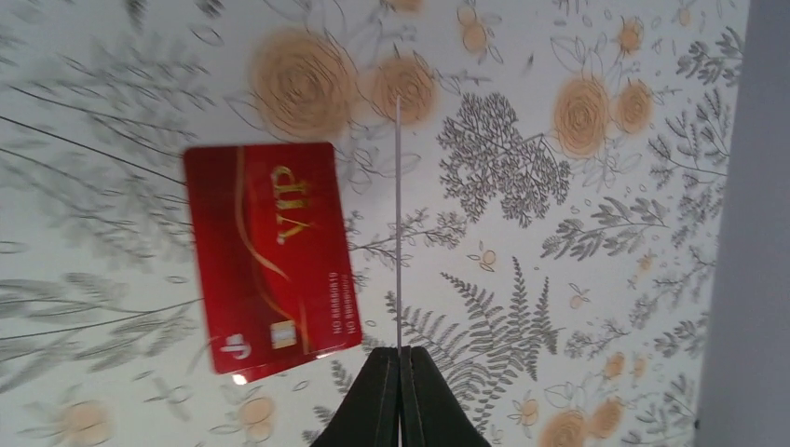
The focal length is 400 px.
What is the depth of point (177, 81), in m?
0.132
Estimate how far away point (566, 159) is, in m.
0.211
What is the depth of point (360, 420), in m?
0.062
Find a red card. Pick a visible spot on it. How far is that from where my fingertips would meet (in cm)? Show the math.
Where the fingertips would meet: pixel (404, 369), depth ≈ 9.5 cm
Red card: pixel (265, 196), depth ≈ 14.9 cm
Forward = object depth - fingertip depth = 14.9 - 9.5 = 5.4 cm
Right of the fingertips ≈ -5.1 cm
Down from the fingertips ≈ -4.6 cm
Distance = sqrt(forward^2 + right^2 + down^2) = sqrt(5.4^2 + (-5.1)^2 + (-4.6)^2) = 8.7 cm
